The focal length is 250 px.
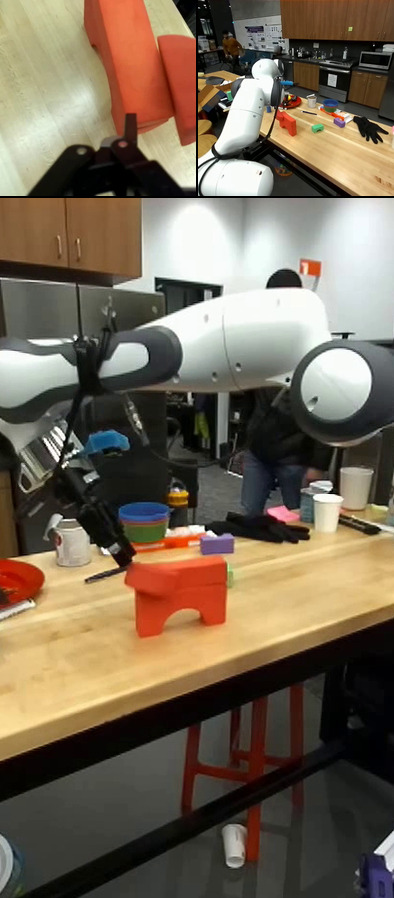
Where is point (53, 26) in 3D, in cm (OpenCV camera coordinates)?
(-5.3, -8.8, 32.6)

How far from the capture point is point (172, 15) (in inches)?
13.25

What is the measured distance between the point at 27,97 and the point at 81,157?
20.8 centimetres

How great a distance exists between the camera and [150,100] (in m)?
0.19

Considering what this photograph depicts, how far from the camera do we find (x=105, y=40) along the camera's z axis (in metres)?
0.20

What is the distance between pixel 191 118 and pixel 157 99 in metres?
0.03

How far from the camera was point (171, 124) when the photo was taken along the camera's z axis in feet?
0.98

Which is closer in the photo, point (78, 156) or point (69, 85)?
point (78, 156)

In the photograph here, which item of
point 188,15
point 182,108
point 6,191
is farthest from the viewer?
point 188,15

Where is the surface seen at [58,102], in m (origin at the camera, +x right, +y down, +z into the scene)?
(-0.044, 0.005, 0.303)

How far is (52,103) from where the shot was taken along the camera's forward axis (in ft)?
0.99

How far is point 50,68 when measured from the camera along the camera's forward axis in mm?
313

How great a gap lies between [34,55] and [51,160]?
0.12 m

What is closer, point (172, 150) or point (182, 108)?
point (182, 108)

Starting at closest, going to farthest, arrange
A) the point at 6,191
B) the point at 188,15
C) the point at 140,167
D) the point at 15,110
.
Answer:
the point at 140,167 → the point at 6,191 → the point at 15,110 → the point at 188,15

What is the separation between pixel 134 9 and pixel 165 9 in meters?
0.16

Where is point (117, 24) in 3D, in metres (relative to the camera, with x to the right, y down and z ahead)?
(0.015, -0.057, 0.199)

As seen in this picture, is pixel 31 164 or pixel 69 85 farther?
pixel 69 85

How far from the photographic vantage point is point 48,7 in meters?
0.33

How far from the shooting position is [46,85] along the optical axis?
0.31 metres

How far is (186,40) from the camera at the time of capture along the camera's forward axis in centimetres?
19.0

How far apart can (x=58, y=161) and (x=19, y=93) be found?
0.689 ft
